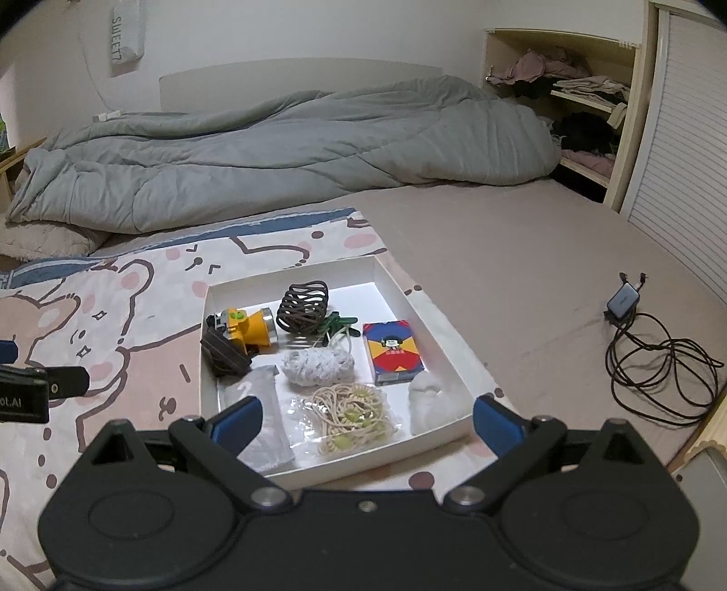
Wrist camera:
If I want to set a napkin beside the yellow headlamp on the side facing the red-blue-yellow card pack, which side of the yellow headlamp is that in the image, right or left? Right
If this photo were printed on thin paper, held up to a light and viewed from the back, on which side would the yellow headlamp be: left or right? Right
